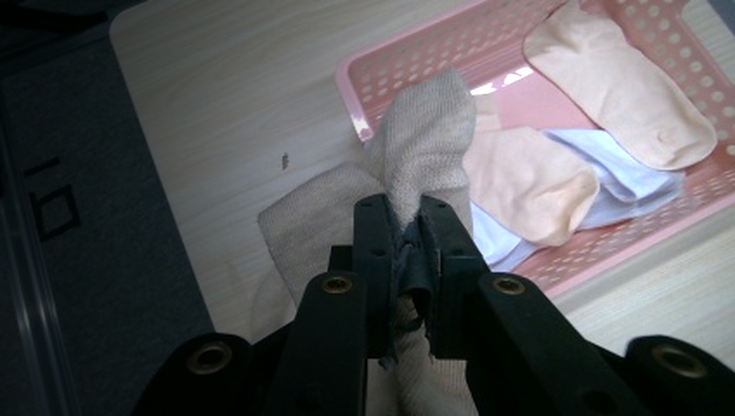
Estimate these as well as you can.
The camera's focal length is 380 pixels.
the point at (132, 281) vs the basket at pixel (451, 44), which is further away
The point at (132, 281)
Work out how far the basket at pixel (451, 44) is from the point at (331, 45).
11.9 centimeters
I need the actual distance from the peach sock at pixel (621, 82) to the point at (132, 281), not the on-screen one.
107.6 centimeters
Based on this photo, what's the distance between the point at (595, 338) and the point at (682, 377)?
30.6 centimeters
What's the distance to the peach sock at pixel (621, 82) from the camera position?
34.5 centimeters
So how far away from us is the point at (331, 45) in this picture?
36.6 centimeters
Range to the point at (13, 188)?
100.9 centimeters
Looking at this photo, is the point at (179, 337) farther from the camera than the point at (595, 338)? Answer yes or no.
Yes
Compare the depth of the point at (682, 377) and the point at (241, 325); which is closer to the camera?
The point at (682, 377)
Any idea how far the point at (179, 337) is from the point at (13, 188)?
62.5 centimeters
